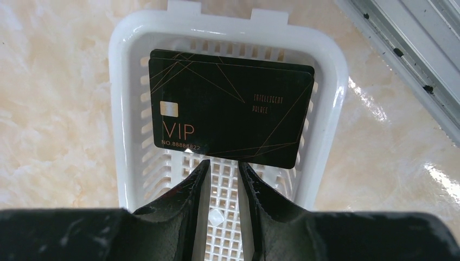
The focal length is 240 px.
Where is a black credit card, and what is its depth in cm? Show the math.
Pixel: (230, 101)
Edges: (151, 100), (304, 117)
Apparent size = sqrt((304 - 151)**2 + (117 - 100)**2) = 154 px
True size ~ 8.6 cm
Distance from the camera = focal length * true size / apparent size = 240 * 8.6 / 154 = 13.4 cm
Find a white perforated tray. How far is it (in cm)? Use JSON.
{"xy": [259, 38], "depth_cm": 9.5}
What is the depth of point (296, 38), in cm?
9.1
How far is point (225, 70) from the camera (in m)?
0.120
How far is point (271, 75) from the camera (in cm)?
11.7
